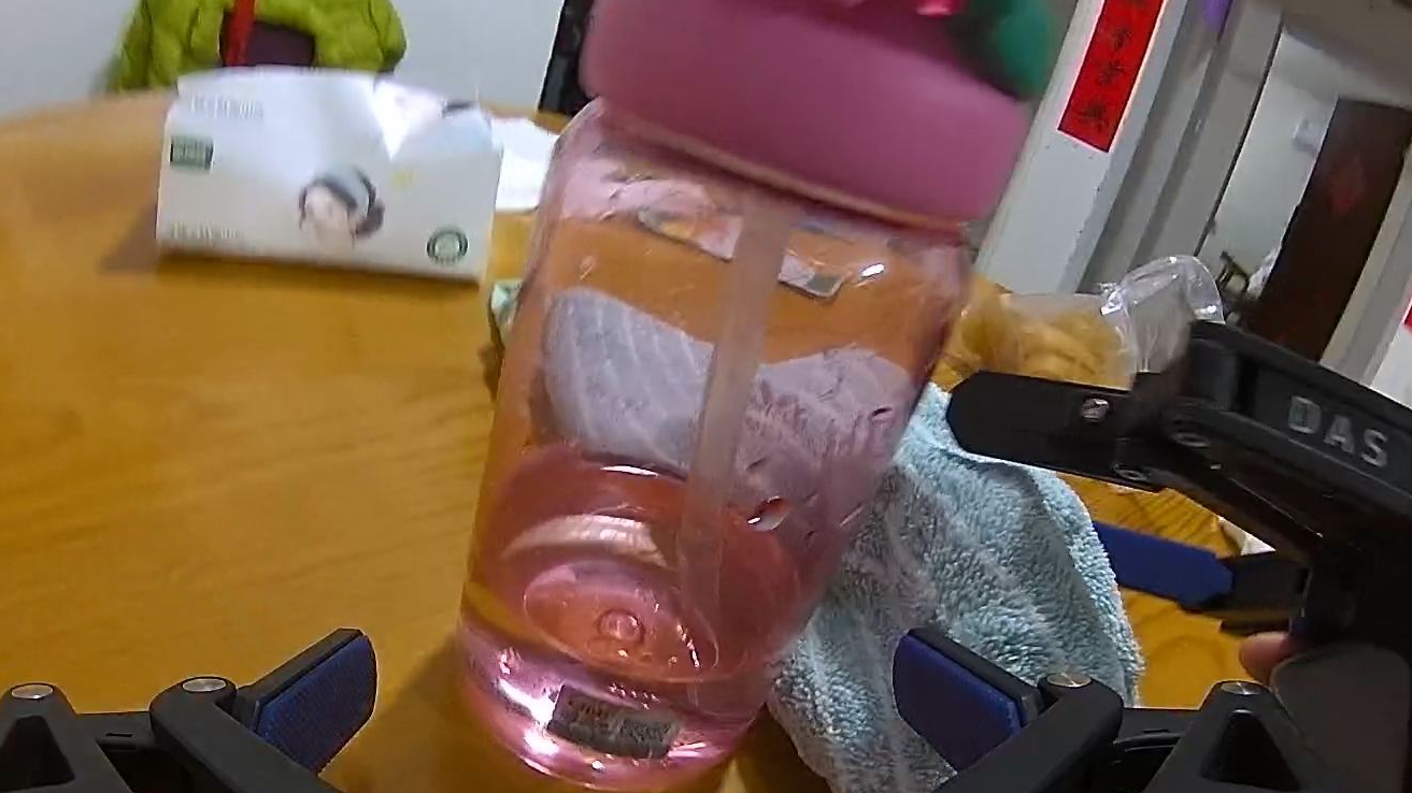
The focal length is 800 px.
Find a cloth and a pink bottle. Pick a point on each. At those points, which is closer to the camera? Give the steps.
Cloth: at (966, 544), depth: about 15.1 cm
Pink bottle: at (751, 268), depth: about 10.0 cm
Comparison: 10.0 < 15.1
Closer: pink bottle
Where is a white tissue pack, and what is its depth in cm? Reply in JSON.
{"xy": [362, 171], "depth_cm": 31.3}
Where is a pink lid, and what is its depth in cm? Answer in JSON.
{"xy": [793, 49], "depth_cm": 8.4}
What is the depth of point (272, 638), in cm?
16.8
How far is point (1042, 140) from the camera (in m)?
2.32
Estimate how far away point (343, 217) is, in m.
0.31
